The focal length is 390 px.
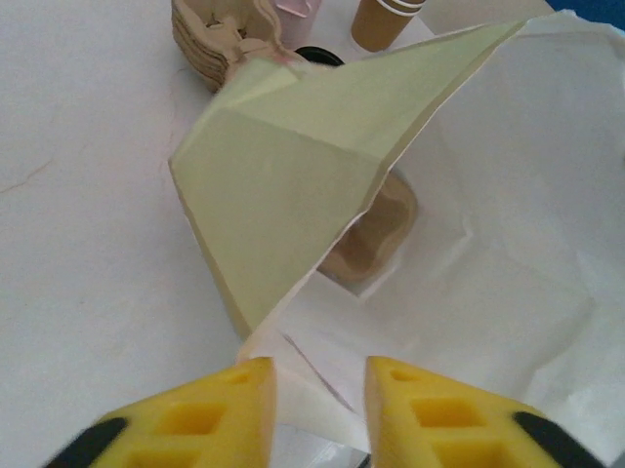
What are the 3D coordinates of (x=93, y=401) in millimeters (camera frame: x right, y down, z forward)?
(-185, 141, 319)

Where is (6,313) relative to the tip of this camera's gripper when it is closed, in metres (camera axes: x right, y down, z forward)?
(-0.261, 0.033, 0.228)

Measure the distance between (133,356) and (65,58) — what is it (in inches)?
13.39

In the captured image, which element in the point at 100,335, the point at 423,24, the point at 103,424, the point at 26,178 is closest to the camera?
the point at 103,424

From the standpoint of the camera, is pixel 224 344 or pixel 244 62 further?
pixel 244 62

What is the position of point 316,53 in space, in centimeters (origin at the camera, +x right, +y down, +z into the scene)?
(0.5, -23.7, 50.2)

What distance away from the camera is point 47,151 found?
38.3cm

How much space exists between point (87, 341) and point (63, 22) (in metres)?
0.369

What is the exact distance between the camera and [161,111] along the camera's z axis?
44.2cm

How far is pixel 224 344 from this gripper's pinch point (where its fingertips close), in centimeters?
30.0

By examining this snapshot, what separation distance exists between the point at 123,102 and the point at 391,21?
36.8 cm

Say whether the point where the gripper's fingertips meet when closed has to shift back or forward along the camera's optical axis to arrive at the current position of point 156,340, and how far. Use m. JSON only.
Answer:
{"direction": "forward", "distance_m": 0.259}

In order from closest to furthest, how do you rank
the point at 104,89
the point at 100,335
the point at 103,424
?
1. the point at 103,424
2. the point at 100,335
3. the point at 104,89

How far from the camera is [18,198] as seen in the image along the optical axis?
0.358 m

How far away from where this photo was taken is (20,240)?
0.346 m

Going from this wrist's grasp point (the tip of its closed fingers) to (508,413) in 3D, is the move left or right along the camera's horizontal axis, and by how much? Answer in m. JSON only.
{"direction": "right", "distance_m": 0.031}

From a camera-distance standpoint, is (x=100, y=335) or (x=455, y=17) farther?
(x=455, y=17)

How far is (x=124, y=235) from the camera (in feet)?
1.240

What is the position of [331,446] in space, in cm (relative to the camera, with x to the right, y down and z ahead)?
(1.8, 20.6, 36.9)

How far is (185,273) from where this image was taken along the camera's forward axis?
1.259ft

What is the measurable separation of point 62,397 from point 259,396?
1.072 ft

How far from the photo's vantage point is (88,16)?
0.457 meters

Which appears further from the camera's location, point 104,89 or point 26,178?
point 104,89

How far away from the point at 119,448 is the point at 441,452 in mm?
48

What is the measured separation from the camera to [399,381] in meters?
0.076

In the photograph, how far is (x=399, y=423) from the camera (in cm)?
6.2

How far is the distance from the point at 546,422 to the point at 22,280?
40.1cm
